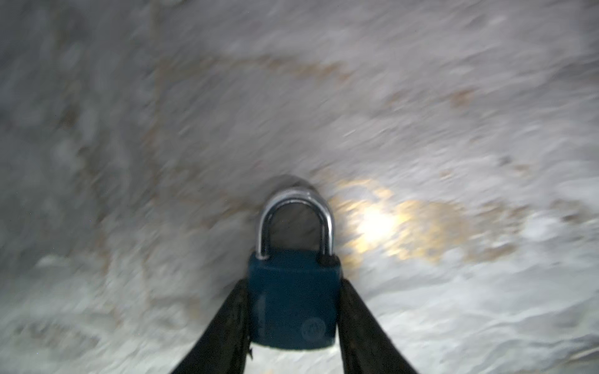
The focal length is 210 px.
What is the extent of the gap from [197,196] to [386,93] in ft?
0.278

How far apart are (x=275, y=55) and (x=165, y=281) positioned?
0.102 metres

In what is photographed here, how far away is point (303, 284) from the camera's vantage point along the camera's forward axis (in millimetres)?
83

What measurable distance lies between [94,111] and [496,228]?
0.170m

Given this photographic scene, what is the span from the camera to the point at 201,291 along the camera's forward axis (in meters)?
0.096

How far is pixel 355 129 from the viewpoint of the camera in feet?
0.269

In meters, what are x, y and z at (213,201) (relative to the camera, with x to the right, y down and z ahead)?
(-0.034, 0.010, 0.088)

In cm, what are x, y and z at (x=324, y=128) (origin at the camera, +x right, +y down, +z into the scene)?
(1.2, -1.7, 8.2)

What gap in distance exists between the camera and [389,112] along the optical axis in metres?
0.081

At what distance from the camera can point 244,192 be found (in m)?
0.087

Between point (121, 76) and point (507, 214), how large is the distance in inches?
6.43

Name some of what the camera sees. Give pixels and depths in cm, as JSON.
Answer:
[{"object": "marble table", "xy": [129, 129], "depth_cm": 8.3}, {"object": "blue padlock", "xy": [293, 304], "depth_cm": 8.3}]

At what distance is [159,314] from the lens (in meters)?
0.099

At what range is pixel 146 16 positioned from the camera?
76 mm

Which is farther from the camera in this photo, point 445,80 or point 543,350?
point 543,350

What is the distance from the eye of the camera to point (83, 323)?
0.327ft
